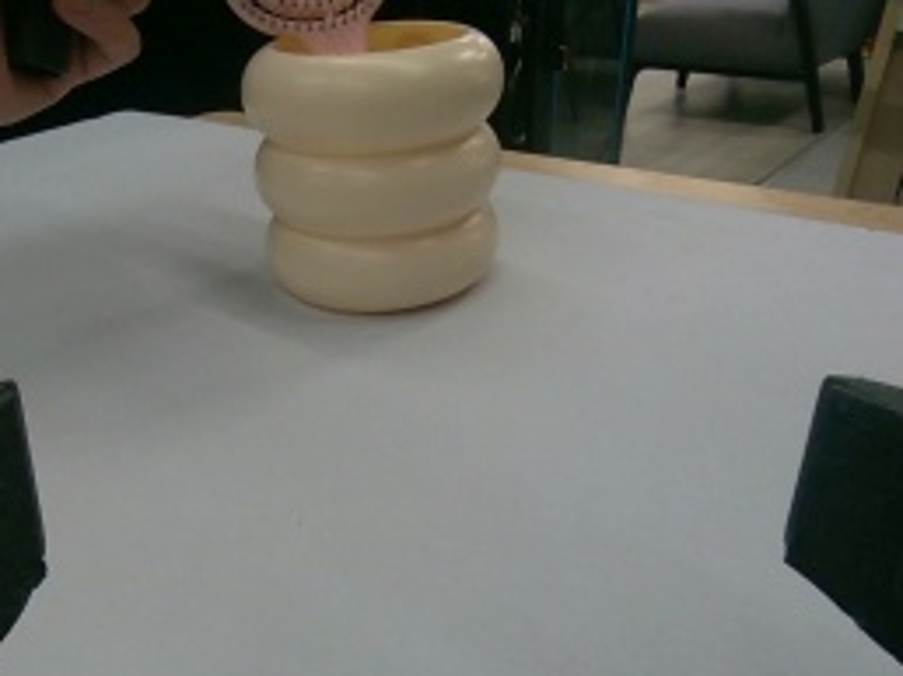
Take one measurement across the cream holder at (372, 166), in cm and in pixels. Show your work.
Real size ≈ 9.6 cm
Edge pixels: (257, 168), (498, 168)
Size in the image = 498 - 257 = 241 px
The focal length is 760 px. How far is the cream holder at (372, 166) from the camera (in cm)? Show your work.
Distance from the camera = focal length · real size / size in the image = 760 · 9.6 / 241 = 30.3 cm
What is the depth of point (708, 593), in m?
0.182
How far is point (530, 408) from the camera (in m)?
0.253
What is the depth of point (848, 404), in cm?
8.0
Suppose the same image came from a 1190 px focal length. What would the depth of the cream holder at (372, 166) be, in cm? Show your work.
Distance from the camera = focal length · real size / size in the image = 1190 · 9.6 / 241 = 47.4 cm
